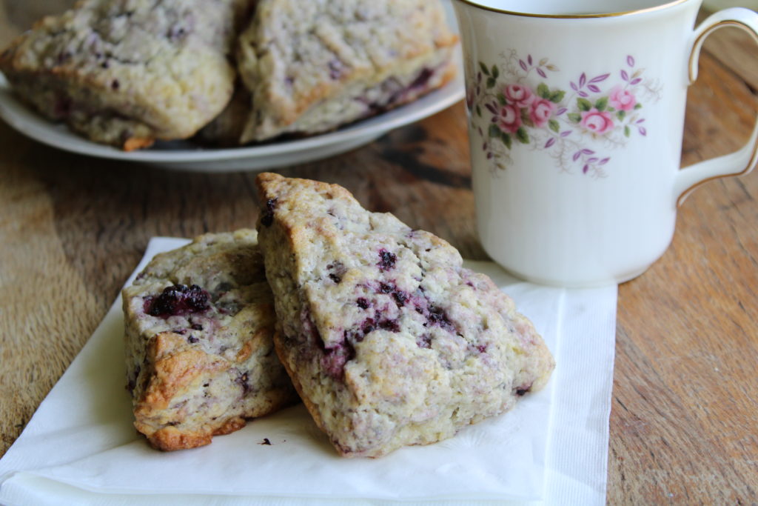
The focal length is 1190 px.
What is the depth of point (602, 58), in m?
0.339
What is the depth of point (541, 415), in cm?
32.8
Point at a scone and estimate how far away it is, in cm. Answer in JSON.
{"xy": [386, 324], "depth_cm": 31.7}
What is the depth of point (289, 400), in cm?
33.6
